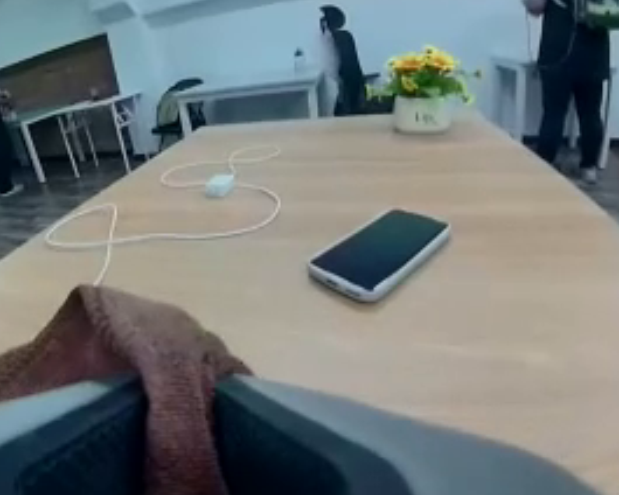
<question>Identify the one closer to the camera: the spot at (73, 253) or the spot at (157, 283). Answer in JSON.</question>
<answer>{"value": "spot at (157, 283)"}</answer>
<question>What's the difference between how far the spot at (3, 148) is and how far the spot at (416, 236) is from the camera, in centimetres? No need to be exact. Answer in JSON.</question>
<answer>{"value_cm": 207}</answer>
<question>Is it the spot at (451, 300) or the spot at (239, 5) that's closer to the camera? Answer in JSON.</question>
<answer>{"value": "spot at (451, 300)"}</answer>
<question>Depth reading at the spot at (73, 267), in centimetres? No need to be exact. Answer in JSON.</question>
<answer>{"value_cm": 36}</answer>
<question>If you stretched a string from the spot at (3, 148) straight to the spot at (73, 253), how long would it be, in centimetres? No need to be exact. Answer in JSON.</question>
<answer>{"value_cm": 346}</answer>
